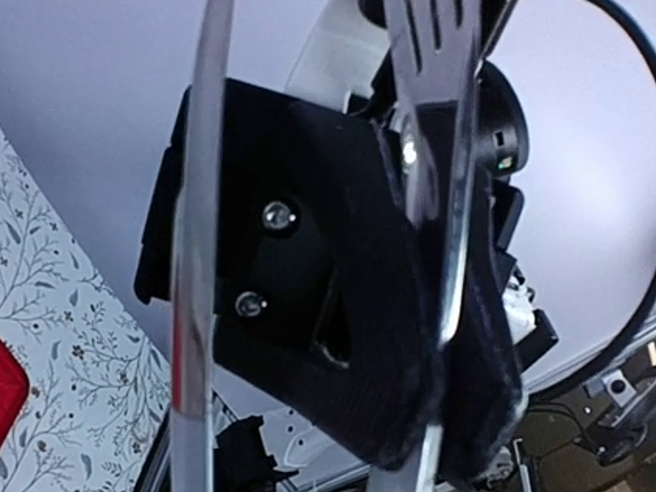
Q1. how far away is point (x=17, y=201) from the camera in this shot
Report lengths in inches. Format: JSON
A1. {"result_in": 22.6}

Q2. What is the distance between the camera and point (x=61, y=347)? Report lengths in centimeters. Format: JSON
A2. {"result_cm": 52.5}

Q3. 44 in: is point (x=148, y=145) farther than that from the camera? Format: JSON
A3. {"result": false}

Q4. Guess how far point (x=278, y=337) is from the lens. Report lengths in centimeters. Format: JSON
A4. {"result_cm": 11.8}

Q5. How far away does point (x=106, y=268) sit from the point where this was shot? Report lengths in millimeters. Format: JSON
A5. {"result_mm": 705}

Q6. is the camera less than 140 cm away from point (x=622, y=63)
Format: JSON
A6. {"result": true}

